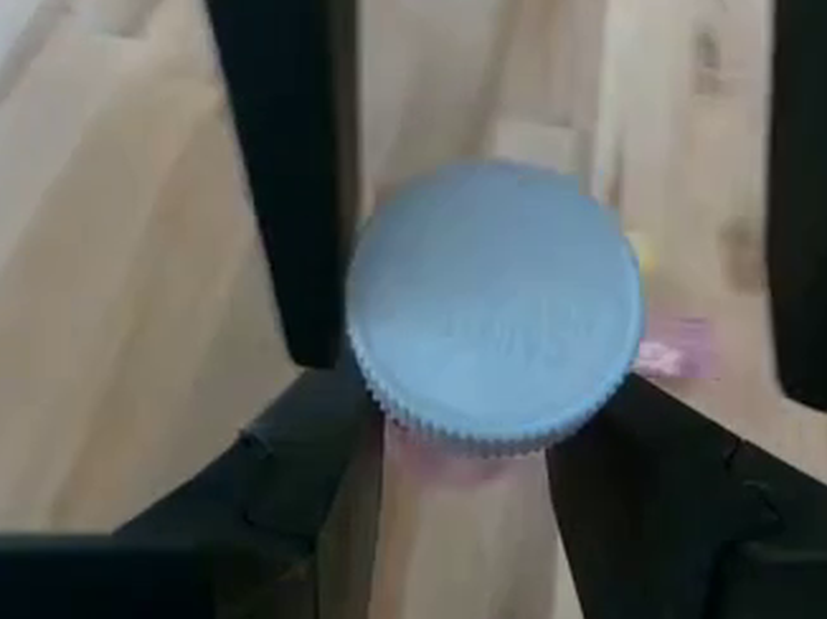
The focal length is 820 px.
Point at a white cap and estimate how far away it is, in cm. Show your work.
Position in the image: (493, 298)
Opposite edges: (348, 308), (643, 308)
Size in pixels = 643 - 348 = 295 px
True size ≈ 2.6 cm
Depth = focal length * true size / size in pixels = 820 * 2.6 / 295 = 7.2 cm
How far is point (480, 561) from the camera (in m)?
0.255
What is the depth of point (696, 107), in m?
0.381
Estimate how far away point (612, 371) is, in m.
0.070
